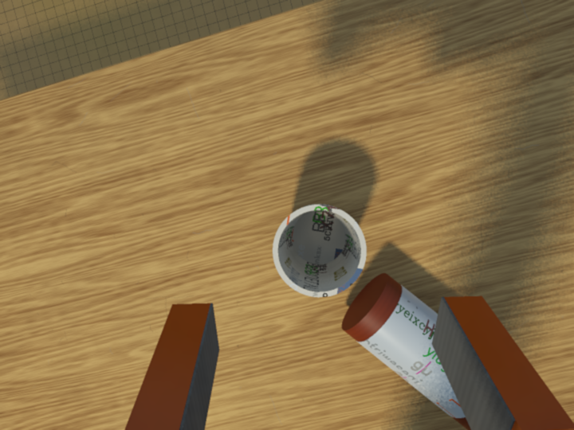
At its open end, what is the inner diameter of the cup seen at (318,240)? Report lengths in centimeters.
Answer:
Approximately 5.8 centimetres.
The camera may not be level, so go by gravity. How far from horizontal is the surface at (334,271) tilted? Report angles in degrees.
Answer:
Approximately 86°.
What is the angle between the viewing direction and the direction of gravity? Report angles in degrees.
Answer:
Approximately 6°.
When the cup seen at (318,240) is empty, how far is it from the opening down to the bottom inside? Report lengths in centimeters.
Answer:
Approximately 8.2 centimetres.
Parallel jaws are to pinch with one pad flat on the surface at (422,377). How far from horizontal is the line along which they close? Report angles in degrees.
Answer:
Approximately 61°.
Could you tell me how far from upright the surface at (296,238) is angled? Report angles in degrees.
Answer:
Approximately 90°.
